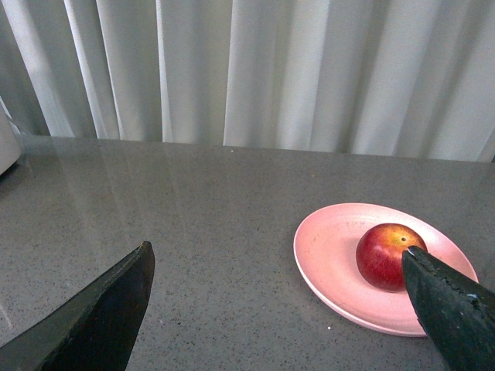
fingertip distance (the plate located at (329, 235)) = 15 in
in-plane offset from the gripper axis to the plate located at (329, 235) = Right 5 in and down 9 in
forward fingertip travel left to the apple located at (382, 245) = 8 in
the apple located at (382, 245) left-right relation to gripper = Right
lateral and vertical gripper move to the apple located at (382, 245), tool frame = Right 6 in and down 7 in
